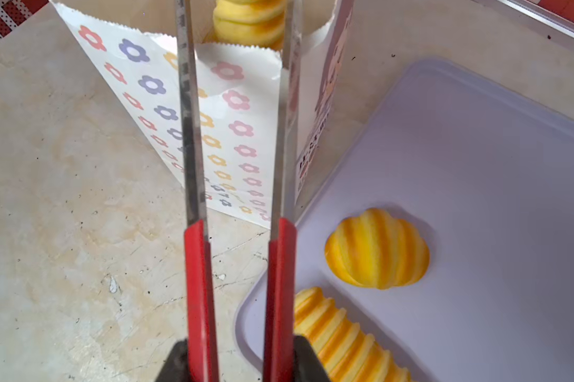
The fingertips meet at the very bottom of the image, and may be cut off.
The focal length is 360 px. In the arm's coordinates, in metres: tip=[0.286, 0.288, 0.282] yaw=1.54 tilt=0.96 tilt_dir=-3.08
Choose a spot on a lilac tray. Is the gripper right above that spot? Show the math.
Lilac tray: at (521, 186)
Spot straight below the gripper: (236, 368)
Offset right in the image ≈ 0.258 m
Offset up in the image ≈ 0.150 m
Image right, in the arm's axes = (cos(yaw), sin(yaw)) = (cos(1.54), sin(1.54)) = (0.031, 1.000)
Image up, in the arm's axes = (-sin(yaw), cos(yaw)) = (-1.000, 0.031)
Move = offset right * image right + offset up * image up = 0.258 * (0.031, 1.000) + 0.150 * (-1.000, 0.031) = (-0.142, 0.263) m
Goal = tip + move = (0.286, 0.288) + (-0.142, 0.263) = (0.144, 0.551) m
Length of the move = sqrt((-0.142)^2 + 0.263^2) = 0.299 m
Lined up (within 0.02 m)? 0.299 >= 0.02, so no
